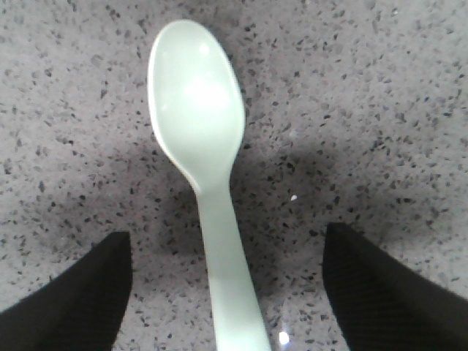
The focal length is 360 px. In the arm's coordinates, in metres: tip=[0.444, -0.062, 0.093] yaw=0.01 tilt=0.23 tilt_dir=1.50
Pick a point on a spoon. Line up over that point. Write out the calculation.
Spoon: at (197, 115)
Where the gripper would land: (225, 235)
Gap right in the picture ≈ -0.011 m
Gap up in the picture ≈ 0.045 m
Picture right, in the arm's axes = (cos(yaw), sin(yaw)) = (cos(0.01), sin(0.01)) = (1.000, 0.010)
Picture up, in the arm's axes = (-sin(yaw), cos(yaw)) = (-0.010, 1.000)
Move = gap right × picture right + gap up × picture up = -0.011 × (1.000, 0.010) + 0.045 × (-0.010, 1.000) = (-0.011, 0.045) m
New position = tip + move = (0.444, -0.062) + (-0.011, 0.045) = (0.433, -0.017) m
Distance to move = √((-0.011)² + 0.045²) = 0.046 m
Lined up already (within 0.02 m)? 0.046 ≥ 0.02, so no
